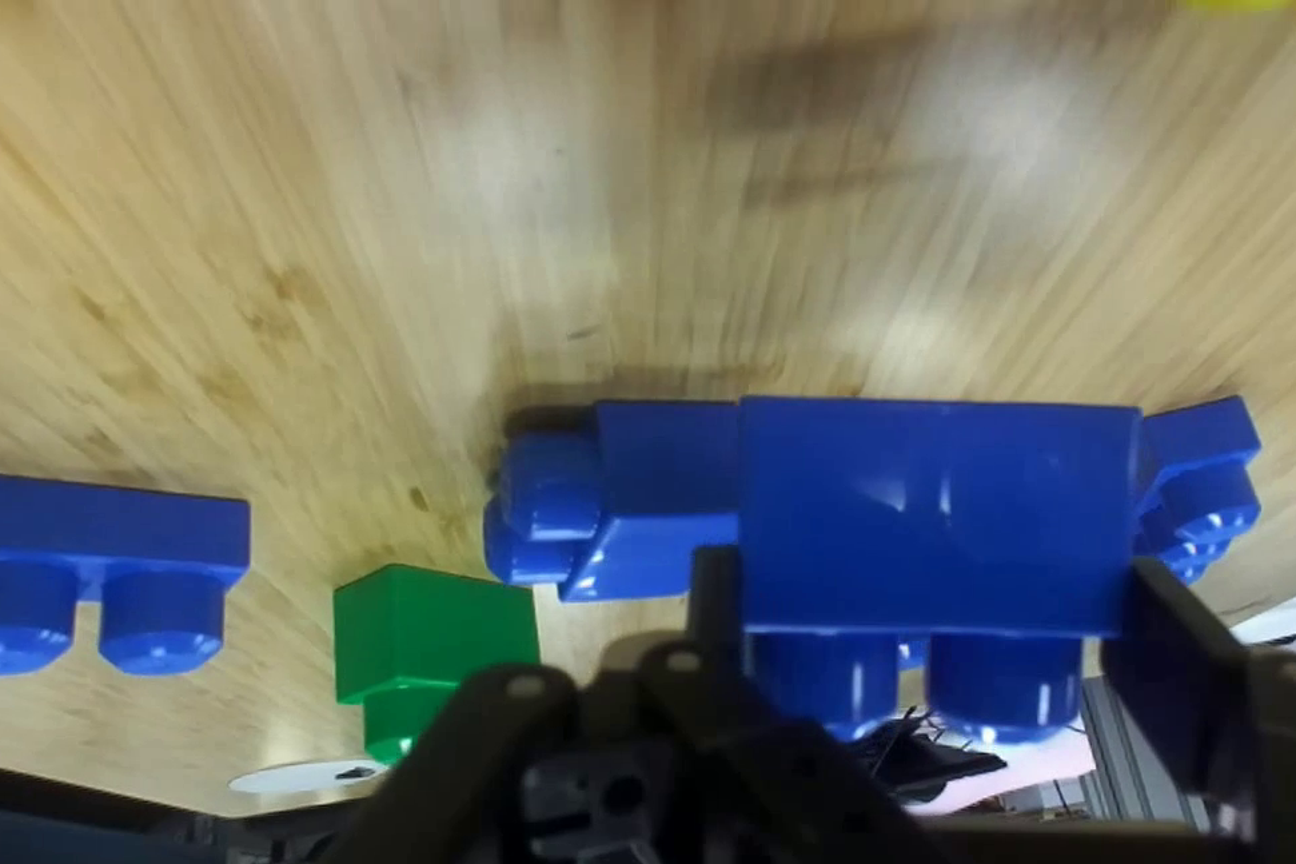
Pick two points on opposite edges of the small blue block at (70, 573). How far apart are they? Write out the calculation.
True size ≈ 3.8 cm
Edge pixels: (62, 653), (80, 485)
Size in pixels = √((80 − 62)² + (653 − 485)²) = 169 px
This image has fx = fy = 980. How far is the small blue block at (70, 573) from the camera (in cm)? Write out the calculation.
Distance = focal length × true size / size in pixels = 980 × 3.8 / 169 = 22.0 cm
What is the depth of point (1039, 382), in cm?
26.8
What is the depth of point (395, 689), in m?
0.297
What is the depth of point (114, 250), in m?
0.158
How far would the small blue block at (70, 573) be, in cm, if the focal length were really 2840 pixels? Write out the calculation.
Distance = focal length × true size / size in pixels = 2840 × 3.8 / 169 = 63.9 cm
